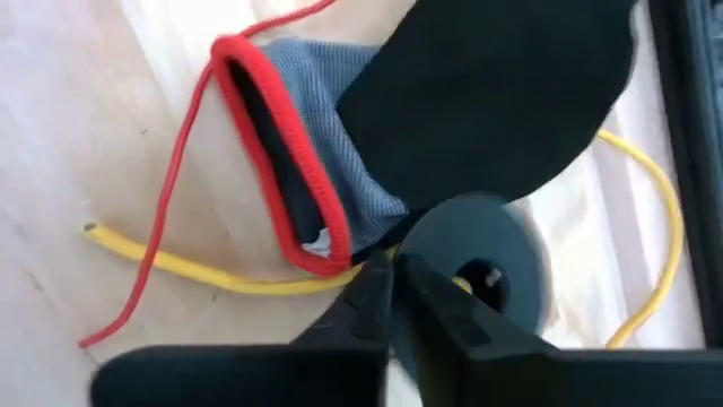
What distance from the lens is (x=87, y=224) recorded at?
99 millimetres

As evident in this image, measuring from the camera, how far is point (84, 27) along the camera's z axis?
9.7 centimetres

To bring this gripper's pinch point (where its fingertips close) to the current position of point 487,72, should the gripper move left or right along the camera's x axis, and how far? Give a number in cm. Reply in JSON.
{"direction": "right", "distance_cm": 3.7}

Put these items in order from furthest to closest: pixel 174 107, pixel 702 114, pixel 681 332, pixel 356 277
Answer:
1. pixel 681 332
2. pixel 702 114
3. pixel 174 107
4. pixel 356 277

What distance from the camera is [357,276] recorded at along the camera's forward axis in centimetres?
8.7

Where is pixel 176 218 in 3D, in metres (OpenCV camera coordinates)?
(-0.056, 0.004, 0.109)

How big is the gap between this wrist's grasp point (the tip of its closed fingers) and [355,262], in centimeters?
2.4

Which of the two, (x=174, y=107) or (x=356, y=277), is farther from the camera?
(x=174, y=107)

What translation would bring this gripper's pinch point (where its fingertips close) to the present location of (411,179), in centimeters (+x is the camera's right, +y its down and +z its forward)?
(0.7, -2.8, 2.0)

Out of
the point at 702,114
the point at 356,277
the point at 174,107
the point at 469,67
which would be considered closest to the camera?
the point at 356,277

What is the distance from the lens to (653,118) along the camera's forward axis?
0.227 meters

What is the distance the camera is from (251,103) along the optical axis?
0.369 feet

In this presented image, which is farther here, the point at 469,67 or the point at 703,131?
the point at 703,131

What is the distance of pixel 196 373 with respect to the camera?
35 mm

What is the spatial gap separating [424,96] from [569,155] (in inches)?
3.15

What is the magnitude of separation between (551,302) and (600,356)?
0.571 ft

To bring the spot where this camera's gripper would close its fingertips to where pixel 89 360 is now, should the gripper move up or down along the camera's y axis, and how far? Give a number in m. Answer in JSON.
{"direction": "down", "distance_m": 0.024}

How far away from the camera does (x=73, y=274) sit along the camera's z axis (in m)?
0.098

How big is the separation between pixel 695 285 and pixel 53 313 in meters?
0.362

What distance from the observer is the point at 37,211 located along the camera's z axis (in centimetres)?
9.4

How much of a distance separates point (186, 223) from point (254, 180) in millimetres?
24

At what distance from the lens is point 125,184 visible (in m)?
0.103

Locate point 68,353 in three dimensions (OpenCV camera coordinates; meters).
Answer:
(-0.080, 0.040, 0.098)

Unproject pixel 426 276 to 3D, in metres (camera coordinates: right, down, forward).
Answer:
(0.015, 0.017, 0.087)

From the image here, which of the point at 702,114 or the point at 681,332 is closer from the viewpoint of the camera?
the point at 702,114

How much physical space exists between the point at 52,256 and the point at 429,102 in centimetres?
12.3

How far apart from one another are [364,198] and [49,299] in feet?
0.299
